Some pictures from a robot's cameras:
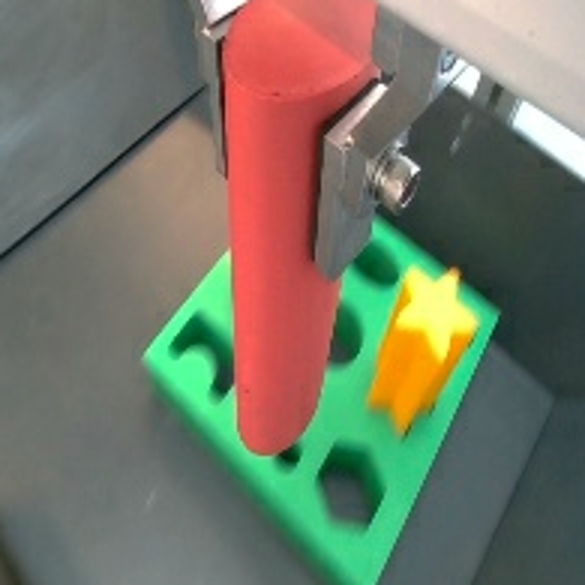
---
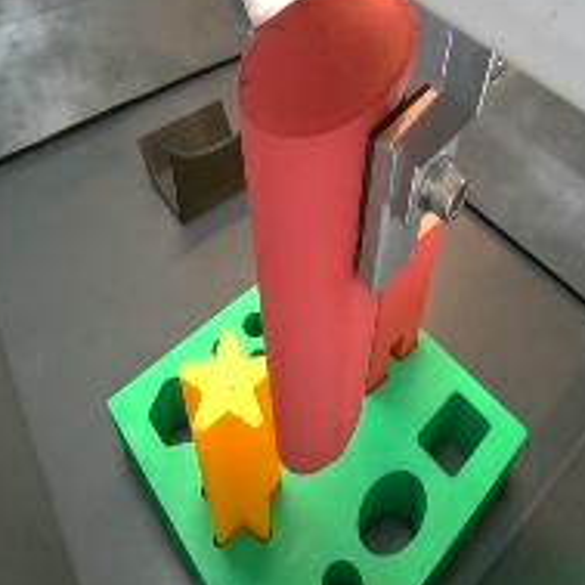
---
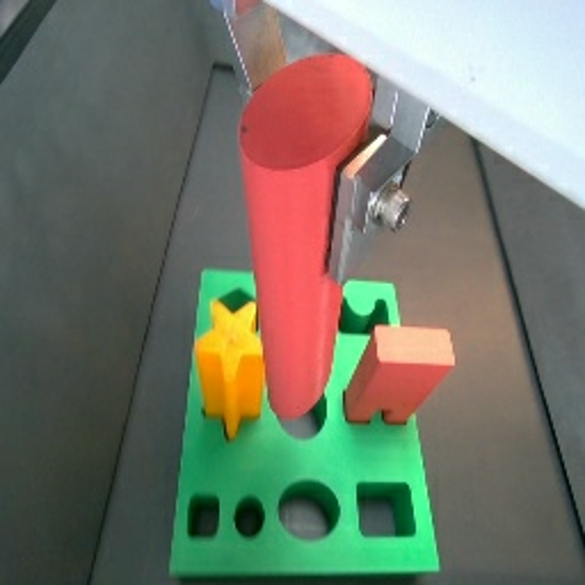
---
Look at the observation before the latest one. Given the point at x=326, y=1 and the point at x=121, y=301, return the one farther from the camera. My answer is the point at x=121, y=301.
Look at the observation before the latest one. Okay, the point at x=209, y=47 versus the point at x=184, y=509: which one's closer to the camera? That's the point at x=184, y=509.
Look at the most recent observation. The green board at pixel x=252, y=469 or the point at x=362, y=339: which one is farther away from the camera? The point at x=362, y=339 is the farther one.
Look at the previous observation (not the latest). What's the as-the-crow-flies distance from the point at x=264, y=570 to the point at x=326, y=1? ~10.3 inches
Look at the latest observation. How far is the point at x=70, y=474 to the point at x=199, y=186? Straight line: 13.1 inches.
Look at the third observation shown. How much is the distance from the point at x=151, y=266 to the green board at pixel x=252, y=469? Approximately 9.3 inches.
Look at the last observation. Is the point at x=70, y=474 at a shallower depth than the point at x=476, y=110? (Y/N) N
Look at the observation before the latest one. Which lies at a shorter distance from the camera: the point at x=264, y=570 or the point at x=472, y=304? The point at x=264, y=570 is in front.
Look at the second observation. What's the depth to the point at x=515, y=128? 21.9 inches or so.
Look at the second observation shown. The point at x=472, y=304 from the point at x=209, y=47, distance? I get 19.9 inches.
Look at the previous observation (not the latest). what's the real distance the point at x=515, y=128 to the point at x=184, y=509 About 18.8 inches, straight-line.
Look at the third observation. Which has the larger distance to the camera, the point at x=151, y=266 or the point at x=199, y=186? The more distant is the point at x=199, y=186.
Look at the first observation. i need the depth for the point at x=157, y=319 That's 18.4 inches.
